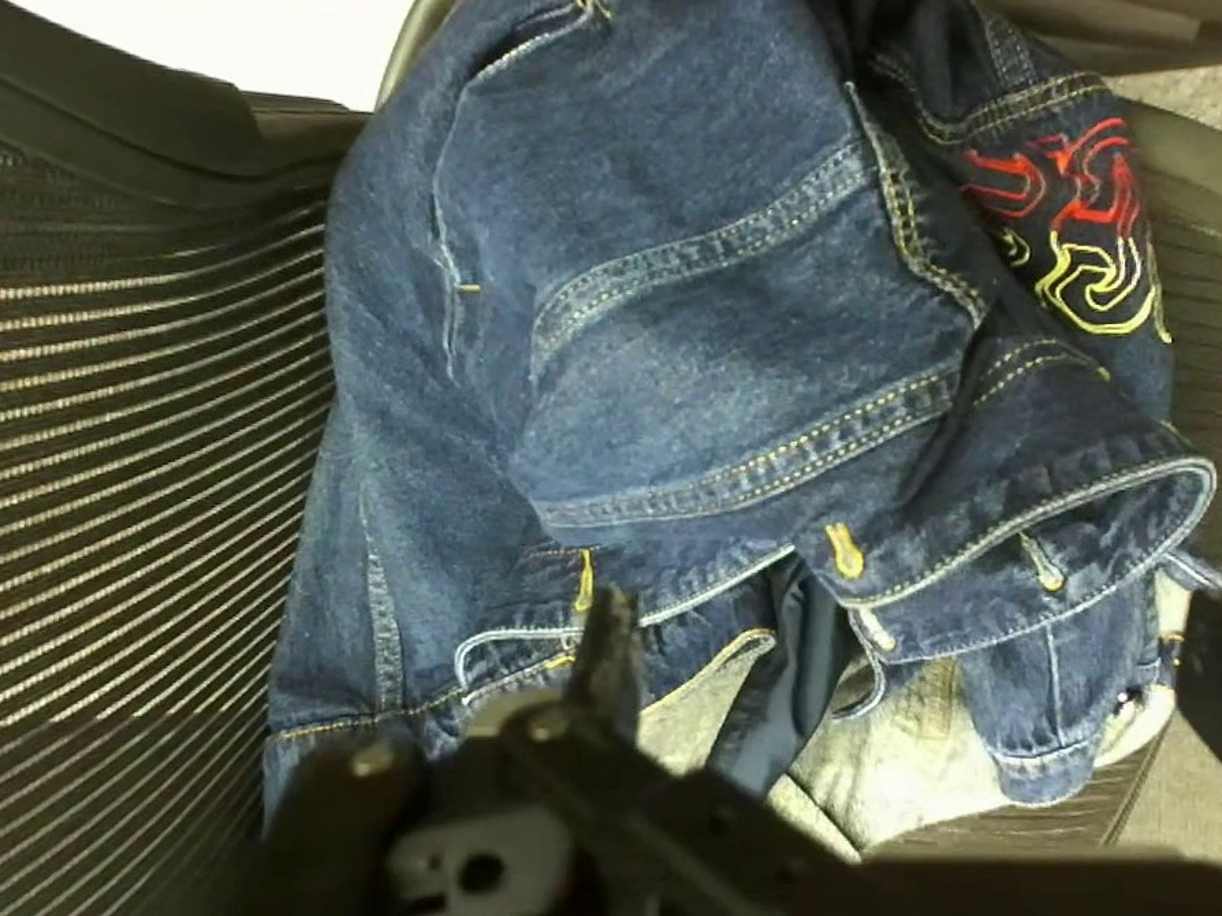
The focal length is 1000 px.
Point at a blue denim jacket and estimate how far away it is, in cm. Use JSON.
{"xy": [741, 282], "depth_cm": 27.8}
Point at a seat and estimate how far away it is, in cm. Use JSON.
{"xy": [85, 373], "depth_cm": 32.9}
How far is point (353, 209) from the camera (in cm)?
38.9
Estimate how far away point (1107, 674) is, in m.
0.427
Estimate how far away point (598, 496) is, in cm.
31.8
